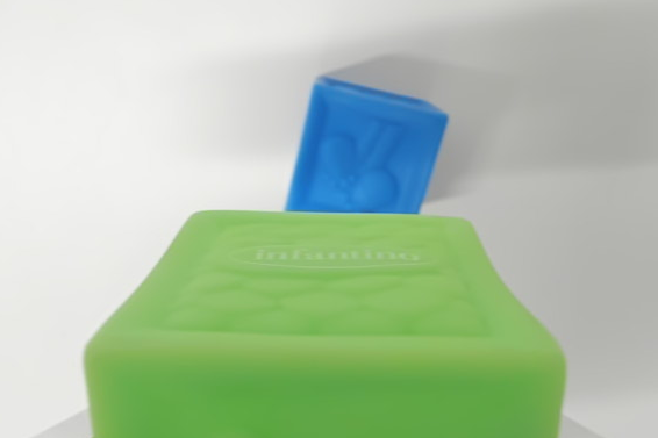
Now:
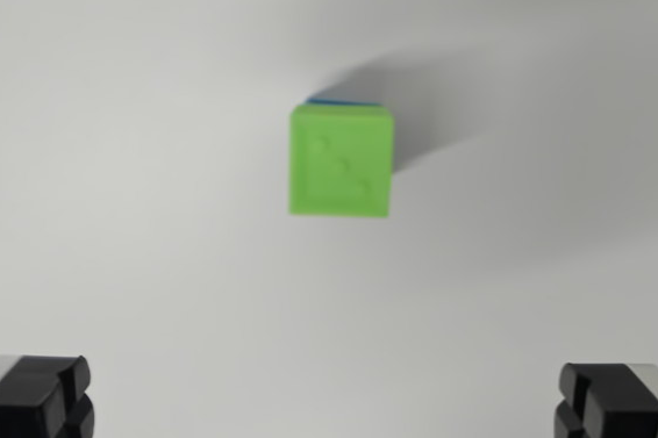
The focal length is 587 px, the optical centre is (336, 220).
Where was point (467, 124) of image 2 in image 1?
[545, 150]
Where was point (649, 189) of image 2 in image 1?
out of view
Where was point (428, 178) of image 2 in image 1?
[475, 218]
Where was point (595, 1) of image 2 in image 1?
out of view
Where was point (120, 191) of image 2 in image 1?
[22, 172]
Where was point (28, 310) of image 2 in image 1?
out of view
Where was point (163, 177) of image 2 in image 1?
[89, 161]
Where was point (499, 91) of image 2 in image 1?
[599, 108]
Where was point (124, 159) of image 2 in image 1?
[34, 127]
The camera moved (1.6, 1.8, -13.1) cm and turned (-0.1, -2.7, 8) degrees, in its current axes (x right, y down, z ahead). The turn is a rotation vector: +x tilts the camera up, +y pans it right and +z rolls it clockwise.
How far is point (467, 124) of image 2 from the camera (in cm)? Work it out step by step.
Match in image 1: (545, 150)
Lens distortion: small
With the camera's turn undone = (545, 150) rotated by (0.1, 2.7, -8) degrees = (565, 117)
Parallax in x = 565 - 467 = 98 px
Pixels from centre = 565 - 336 = 229 px
Depth = (focal length × move right - pixels from centre × move ahead) / parallax = (587 × 1.6 - 229 × (-13.1)) / 98 = (939.2 - (-2999.9)) / 98 = 3939.1 / 98 = 40.2 cm
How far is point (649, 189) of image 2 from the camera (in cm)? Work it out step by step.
Match in image 1: out of view, so can't triangulate
Estimated depth ≈ 41.7 cm
